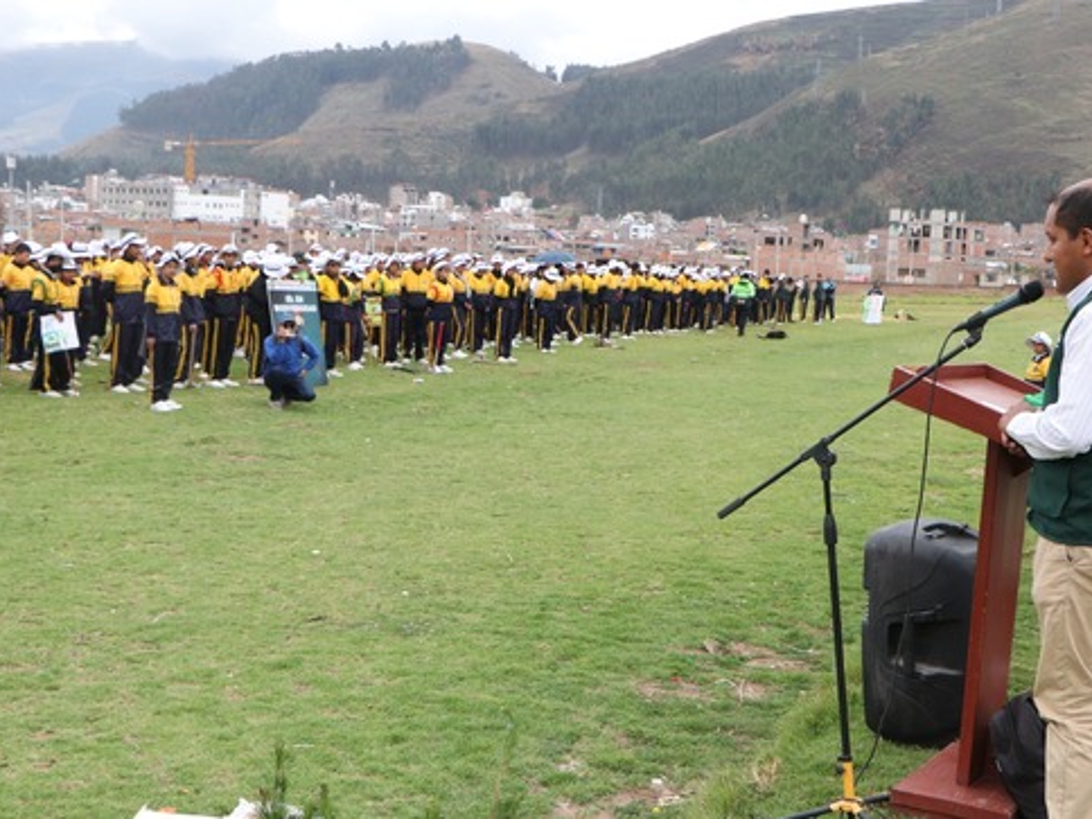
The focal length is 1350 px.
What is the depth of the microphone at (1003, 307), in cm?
404.3
